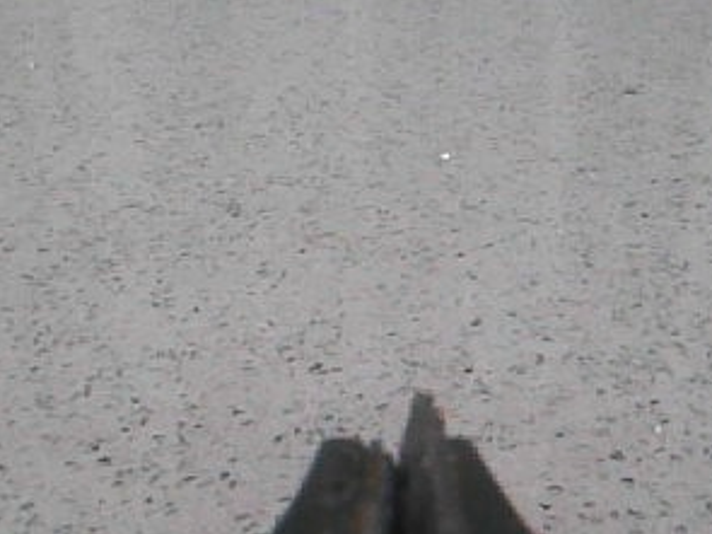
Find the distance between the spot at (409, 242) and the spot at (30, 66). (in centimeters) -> 18.9 centimeters
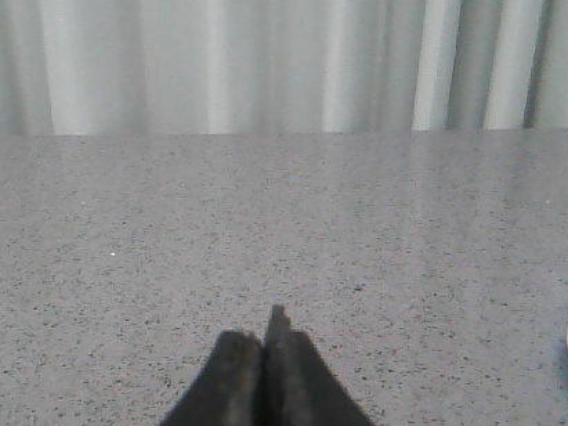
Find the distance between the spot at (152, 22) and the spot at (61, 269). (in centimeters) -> 34.0 centimeters
